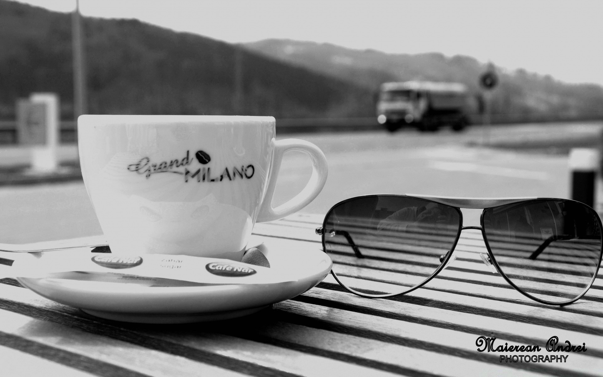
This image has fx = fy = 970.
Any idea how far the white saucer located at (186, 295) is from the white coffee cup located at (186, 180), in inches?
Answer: ~2.6 in
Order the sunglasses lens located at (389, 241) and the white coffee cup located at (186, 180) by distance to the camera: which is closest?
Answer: the white coffee cup
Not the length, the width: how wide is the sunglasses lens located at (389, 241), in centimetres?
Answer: ~7.0 cm
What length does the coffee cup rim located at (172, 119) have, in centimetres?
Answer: ~8.7 cm
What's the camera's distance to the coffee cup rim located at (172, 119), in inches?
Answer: ~16.6 in
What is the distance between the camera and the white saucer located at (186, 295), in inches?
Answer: ~14.9 in
